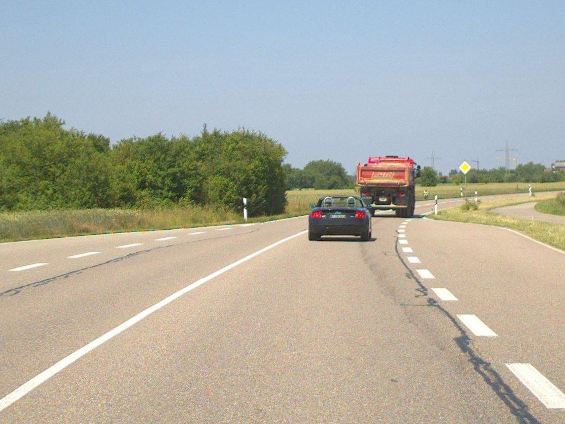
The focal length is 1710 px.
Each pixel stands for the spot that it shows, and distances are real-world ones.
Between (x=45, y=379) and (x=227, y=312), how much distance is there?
7.57 m

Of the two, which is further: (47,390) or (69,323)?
(69,323)

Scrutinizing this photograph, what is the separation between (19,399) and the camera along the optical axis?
12313 millimetres

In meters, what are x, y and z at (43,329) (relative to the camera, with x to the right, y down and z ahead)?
(-2.57, 1.25, 18.42)

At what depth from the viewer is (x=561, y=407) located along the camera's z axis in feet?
39.6

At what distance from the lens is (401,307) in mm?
22177

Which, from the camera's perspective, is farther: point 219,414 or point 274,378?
point 274,378

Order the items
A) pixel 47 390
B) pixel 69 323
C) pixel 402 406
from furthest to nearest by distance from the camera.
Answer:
pixel 69 323 → pixel 47 390 → pixel 402 406

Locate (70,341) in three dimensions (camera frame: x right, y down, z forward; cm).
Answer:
(-210, 127, 1695)

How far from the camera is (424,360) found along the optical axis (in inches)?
602

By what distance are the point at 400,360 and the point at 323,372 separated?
3.85ft

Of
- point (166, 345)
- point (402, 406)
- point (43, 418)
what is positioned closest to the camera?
point (43, 418)

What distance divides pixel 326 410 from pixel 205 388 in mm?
1470

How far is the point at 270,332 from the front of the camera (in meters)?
18.1

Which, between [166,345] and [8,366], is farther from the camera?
[166,345]

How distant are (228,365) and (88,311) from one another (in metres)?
6.58

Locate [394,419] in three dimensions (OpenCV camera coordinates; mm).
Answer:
(736, 1358, 11260)

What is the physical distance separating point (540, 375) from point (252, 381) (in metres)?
2.49

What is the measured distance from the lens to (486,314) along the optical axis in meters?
21.0

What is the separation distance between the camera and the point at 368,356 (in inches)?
614

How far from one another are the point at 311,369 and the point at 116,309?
7.03 m

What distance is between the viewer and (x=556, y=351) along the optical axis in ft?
53.6

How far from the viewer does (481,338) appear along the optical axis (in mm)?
17760
